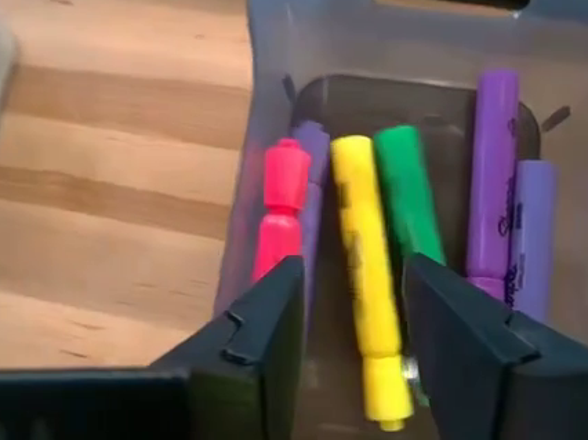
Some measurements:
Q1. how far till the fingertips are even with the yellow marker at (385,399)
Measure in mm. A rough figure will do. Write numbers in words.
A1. Thirty-nine millimetres.

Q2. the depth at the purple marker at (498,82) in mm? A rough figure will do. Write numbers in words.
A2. One hundred ninety-eight millimetres.

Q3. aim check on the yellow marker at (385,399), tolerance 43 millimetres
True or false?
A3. False.

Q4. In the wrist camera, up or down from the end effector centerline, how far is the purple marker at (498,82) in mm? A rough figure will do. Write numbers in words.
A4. Up thirty-three millimetres.

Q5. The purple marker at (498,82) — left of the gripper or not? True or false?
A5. False.

